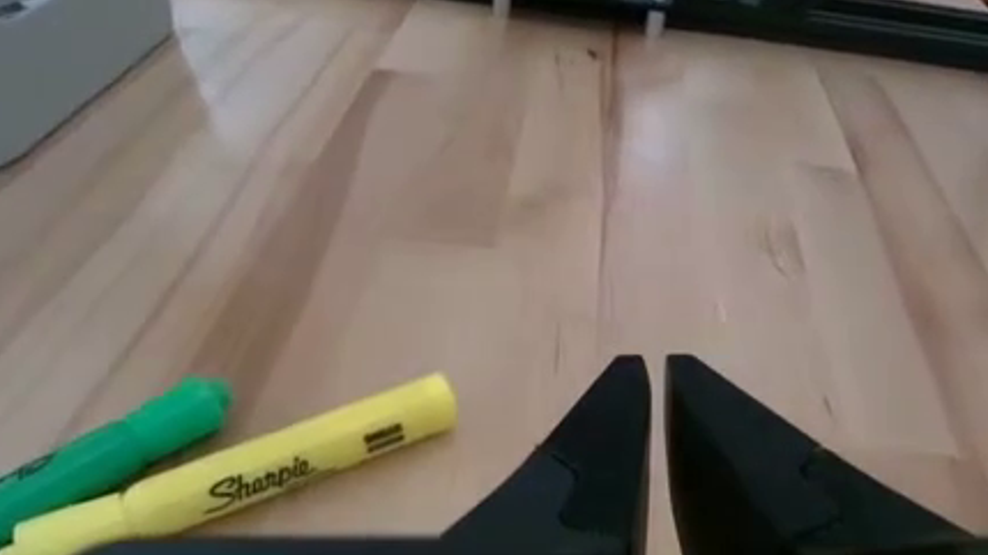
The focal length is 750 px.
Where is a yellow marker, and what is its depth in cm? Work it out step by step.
Location: (229, 493)
Edge pixels: (215, 451), (236, 509)
Size in pixels = sqrt((236 - 215)^2 + (509 - 451)^2) = 62 px
Real size ≈ 1.8 cm
Depth = focal length * real size / size in pixels = 750 * 1.8 / 62 = 21.8 cm
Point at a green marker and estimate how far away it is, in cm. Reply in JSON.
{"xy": [38, 500], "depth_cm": 19.8}
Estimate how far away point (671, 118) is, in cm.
42.7
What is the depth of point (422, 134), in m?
0.383
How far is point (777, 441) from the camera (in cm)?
7.6
